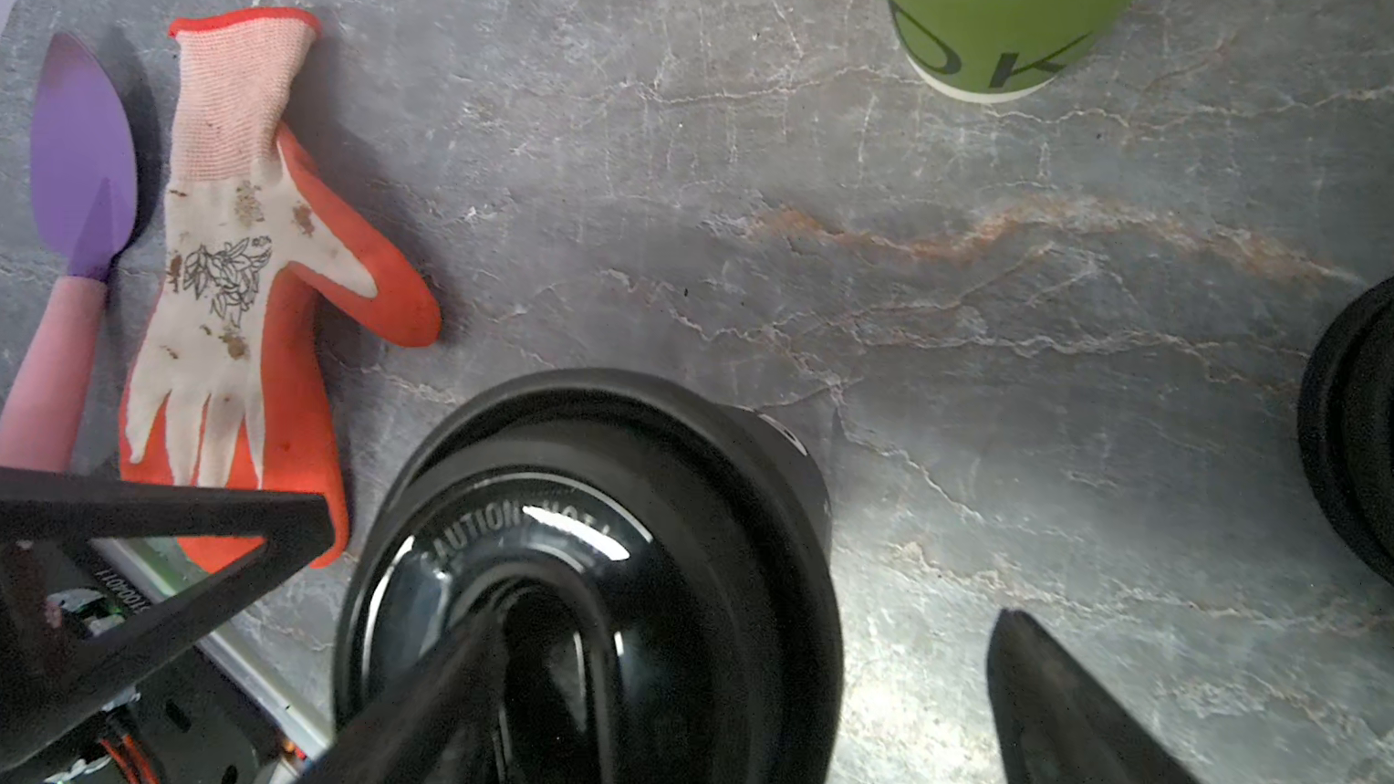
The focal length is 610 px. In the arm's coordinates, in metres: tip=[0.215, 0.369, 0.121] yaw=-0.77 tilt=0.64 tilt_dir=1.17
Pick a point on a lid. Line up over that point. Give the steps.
Lid: at (598, 574)
Spot straight below the gripper: (825, 515)
Gap right in the image ≈ -0.015 m
Gap up in the image ≈ 0.014 m (as if seen from straight overhead; perspective puts the point's pixel below the landing spot)
Image right, in the arm's axes = (cos(yaw), sin(yaw)) = (cos(-0.77), sin(-0.77)) = (0.718, -0.696)
Image up, in the arm's axes = (-sin(yaw), cos(yaw)) = (0.696, 0.718)
Move = gap right * image right + gap up * image up = -0.015 * (0.718, -0.696) + 0.014 * (0.696, 0.718) = (-0.001, 0.020) m
Target = tip + move = (0.215, 0.369) + (-0.001, 0.020) = (0.214, 0.389) m
Distance to move = sqrt((-0.001)^2 + 0.020^2) = 0.02002 m
Lined up before the move (within 0.02 m)? 0.02002 >= 0.02, so no
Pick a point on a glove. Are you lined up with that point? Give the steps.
Glove: at (238, 300)
Spot straight below the gripper: (825, 515)
Gap right in the image ≈ -0.232 m
Gap up in the image ≈ 0.068 m
Image right, in the arm's axes = (cos(yaw), sin(yaw)) = (cos(-0.77), sin(-0.77)) = (0.718, -0.696)
Image up, in the arm's axes = (-sin(yaw), cos(yaw)) = (0.696, 0.718)
Move = gap right * image right + gap up * image up = -0.232 * (0.718, -0.696) + 0.068 * (0.696, 0.718) = (-0.119, 0.210) m
Target = tip + move = (0.215, 0.369) + (-0.119, 0.210) = (0.096, 0.579) m
Distance to move = sqrt((-0.119)^2 + 0.210^2) = 0.241 m
Lined up (within 0.02 m)? 0.241 >= 0.02, so no
